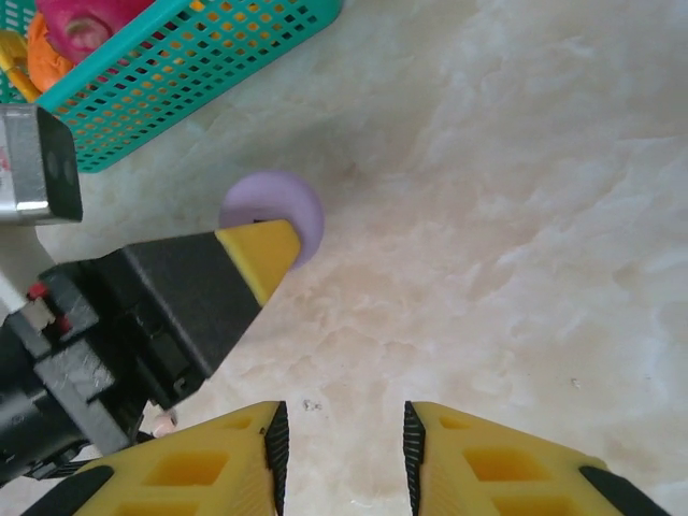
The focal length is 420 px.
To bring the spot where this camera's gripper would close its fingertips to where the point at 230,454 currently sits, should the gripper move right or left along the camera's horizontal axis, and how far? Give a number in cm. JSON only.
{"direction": "left", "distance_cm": 1.9}

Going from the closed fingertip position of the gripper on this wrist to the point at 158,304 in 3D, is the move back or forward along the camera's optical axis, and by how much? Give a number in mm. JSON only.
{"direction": "forward", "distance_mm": 66}

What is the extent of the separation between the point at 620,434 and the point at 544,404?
3.4 cm

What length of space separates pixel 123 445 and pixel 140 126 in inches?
11.11

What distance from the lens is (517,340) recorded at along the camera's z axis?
22.0 centimetres

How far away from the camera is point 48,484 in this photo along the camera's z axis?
14.56 inches

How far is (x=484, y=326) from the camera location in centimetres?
22.9

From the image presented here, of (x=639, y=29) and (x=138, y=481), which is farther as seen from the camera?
(x=639, y=29)

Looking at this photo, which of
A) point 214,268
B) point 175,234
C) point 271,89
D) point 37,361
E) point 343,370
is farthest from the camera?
point 175,234

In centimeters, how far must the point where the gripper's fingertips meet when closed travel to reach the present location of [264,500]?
2.3

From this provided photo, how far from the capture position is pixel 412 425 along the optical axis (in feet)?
0.291

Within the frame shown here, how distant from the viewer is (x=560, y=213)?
0.220 meters

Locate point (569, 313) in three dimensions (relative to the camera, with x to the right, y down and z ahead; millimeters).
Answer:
(113, 26, 212)

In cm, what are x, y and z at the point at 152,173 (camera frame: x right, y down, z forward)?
(-16.9, -7.8, 36.9)

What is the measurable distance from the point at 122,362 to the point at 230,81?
0.251m

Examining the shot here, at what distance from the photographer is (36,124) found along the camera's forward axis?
148 mm

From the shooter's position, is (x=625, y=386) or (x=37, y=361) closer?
(x=37, y=361)

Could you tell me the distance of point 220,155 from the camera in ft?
1.099

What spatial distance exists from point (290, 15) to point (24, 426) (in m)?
0.274

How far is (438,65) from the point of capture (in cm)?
26.3

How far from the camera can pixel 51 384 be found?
135 millimetres

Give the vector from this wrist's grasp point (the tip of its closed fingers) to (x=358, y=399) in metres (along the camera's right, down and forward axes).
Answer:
(0.008, 0.047, 0.161)

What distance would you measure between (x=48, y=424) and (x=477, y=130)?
0.246m

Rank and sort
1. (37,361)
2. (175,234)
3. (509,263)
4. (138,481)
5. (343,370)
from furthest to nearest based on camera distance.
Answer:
(175,234)
(343,370)
(509,263)
(37,361)
(138,481)

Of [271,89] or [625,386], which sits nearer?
[625,386]

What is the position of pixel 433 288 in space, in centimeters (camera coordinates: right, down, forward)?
(5.2, 1.5, 24.4)

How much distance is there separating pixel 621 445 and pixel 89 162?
0.433 meters
